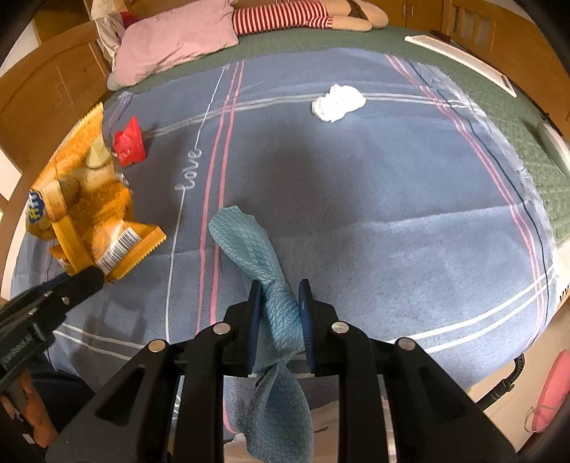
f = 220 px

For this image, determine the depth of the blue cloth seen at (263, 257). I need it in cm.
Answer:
14.1cm
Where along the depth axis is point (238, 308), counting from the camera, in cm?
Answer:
9.2cm
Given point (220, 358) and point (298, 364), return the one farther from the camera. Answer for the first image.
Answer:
point (298, 364)
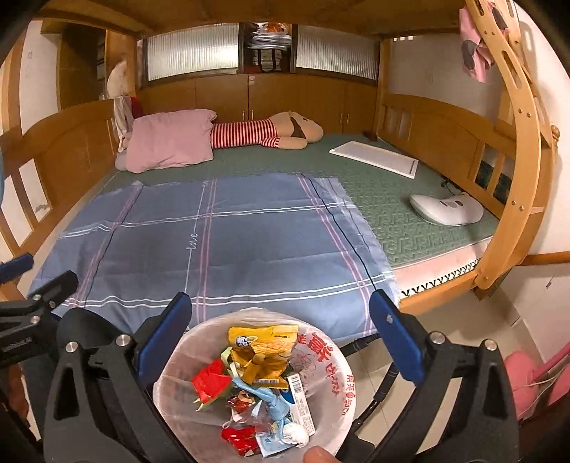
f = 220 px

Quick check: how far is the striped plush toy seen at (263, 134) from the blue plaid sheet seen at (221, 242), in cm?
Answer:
89.7cm
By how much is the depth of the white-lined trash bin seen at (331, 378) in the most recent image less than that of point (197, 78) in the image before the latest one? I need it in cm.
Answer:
13.4cm
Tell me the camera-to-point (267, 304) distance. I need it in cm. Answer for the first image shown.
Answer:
11.5cm
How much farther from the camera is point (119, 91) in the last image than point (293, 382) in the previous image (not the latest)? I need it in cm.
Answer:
89.8cm
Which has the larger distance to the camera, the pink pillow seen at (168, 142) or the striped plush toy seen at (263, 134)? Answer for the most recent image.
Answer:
the striped plush toy
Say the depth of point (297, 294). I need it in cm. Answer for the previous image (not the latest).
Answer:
14.3cm
